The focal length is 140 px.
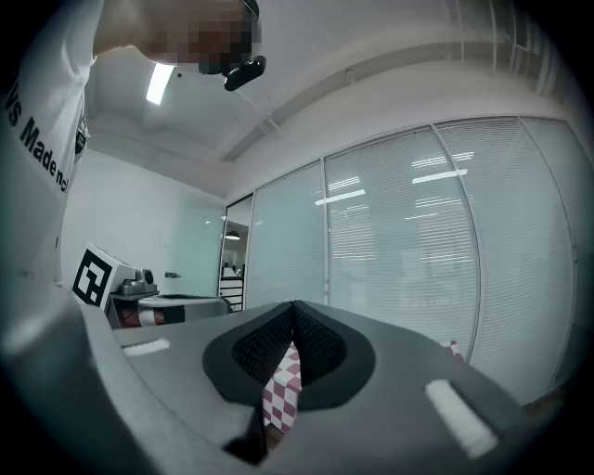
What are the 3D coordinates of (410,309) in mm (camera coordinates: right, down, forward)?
(743, 488, 696)

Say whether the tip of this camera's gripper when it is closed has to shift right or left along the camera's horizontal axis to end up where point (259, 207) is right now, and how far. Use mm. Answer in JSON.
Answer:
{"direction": "left", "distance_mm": 492}

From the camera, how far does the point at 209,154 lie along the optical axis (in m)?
2.488

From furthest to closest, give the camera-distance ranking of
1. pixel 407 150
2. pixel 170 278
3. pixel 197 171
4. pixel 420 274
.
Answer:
pixel 197 171 → pixel 170 278 → pixel 407 150 → pixel 420 274

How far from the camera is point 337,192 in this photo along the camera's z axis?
3.974 feet

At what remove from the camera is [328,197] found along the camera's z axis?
1.254m

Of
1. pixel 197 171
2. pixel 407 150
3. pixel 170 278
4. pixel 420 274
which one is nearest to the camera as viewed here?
pixel 420 274

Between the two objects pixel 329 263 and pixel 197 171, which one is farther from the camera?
pixel 197 171

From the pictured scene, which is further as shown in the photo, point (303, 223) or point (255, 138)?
point (255, 138)

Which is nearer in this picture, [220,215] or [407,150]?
[407,150]

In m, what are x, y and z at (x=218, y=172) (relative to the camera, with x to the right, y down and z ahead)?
(-1.667, -1.342, 2.676)

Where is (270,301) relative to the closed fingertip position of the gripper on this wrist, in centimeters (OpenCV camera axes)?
(-26.5, 68.0, 131.2)

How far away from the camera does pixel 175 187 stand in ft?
6.341

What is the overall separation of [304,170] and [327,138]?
44.0cm

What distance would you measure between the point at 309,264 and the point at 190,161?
2967mm

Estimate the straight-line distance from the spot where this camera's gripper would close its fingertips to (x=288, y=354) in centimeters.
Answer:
83.8

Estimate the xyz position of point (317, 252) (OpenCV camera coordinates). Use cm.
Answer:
(19.0, 16.1, 119.8)

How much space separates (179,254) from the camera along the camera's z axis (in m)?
1.913

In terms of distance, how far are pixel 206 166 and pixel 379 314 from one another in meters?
3.545

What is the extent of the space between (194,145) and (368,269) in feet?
11.781

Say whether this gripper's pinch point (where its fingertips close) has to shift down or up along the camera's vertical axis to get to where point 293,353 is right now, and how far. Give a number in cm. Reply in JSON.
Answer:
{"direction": "down", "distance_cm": 63.7}

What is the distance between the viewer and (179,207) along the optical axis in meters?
1.971

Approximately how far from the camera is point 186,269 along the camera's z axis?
77.12 inches

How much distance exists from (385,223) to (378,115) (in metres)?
1.108

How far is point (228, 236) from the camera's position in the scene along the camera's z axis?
102.83 inches

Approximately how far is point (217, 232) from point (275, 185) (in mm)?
1514

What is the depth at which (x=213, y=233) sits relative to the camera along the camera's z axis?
2.400m
